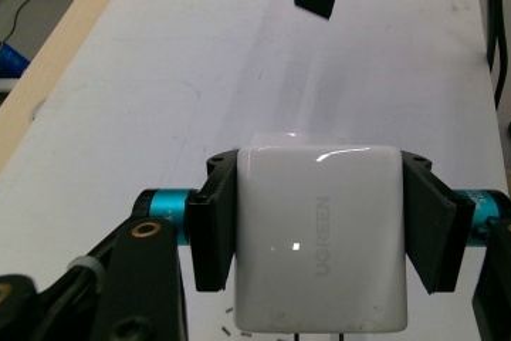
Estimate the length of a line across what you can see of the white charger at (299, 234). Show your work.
Physical size ≈ 5.0 cm
Opposite edges: (237, 234), (403, 234)
Size in the image = 403 - 237 = 166 px
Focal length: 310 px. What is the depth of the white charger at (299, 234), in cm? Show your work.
Distance from the camera = focal length * physical size / size in the image = 310 * 5.0 / 166 = 9.3 cm
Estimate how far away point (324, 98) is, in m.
0.319
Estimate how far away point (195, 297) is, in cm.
24.4
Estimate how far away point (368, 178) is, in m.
0.094
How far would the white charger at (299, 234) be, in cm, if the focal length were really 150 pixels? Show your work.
Distance from the camera = focal length * physical size / size in the image = 150 * 5.0 / 166 = 4.5 cm
